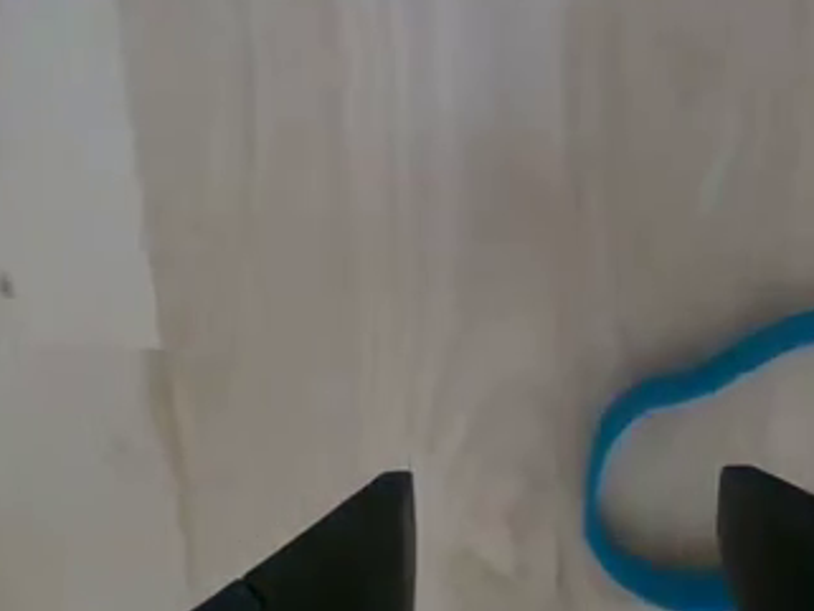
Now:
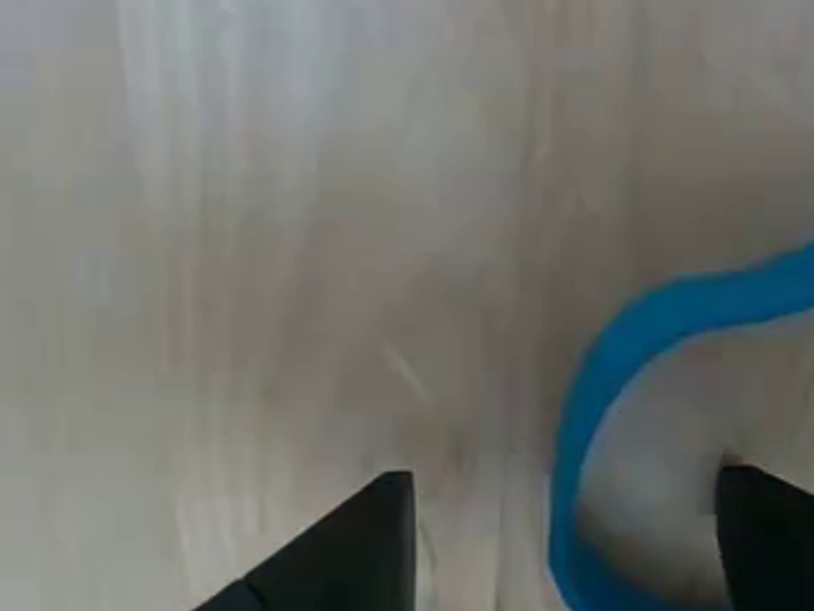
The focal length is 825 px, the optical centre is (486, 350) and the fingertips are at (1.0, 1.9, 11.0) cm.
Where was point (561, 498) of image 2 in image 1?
[588, 503]
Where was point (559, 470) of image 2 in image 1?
[586, 488]
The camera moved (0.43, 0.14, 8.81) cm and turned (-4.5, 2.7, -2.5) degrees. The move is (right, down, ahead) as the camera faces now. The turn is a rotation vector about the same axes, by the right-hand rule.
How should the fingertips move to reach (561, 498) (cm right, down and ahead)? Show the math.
Match in image 1: (588, 503)
Lens distortion: small
Corrected for the turn = (588, 503) rotated by (4.5, -2.7, 2.5) degrees = (543, 440)
Parallax in y = 440 - 498 = -58 px
Pixels from centre = 440 - 350 = 90 px
Depth = (focal length · move down - pixels from centre · move ahead) / parallax = (825 · 0.14 - 90 · 8.81) / (-58) = (115.5 - 792.9) / (-58) = -677.4 / (-58) = 11.7 cm
Right of the camera = (x - centre x) · depth / focal length = (561 - 486) · 11.7 / 825 = 1.1 cm
Down from the camera = (y - centre y) · depth / focal length = (498 - 350) · 11.7 / 825 = 2.1 cm
Offset = (right, down, depth) - fingertips = (1.1, 2.1, 11.7) - (1.0, 1.9, 11.0) = (0.1, 0.2, 0.7) cm
Between the fingers? maybe
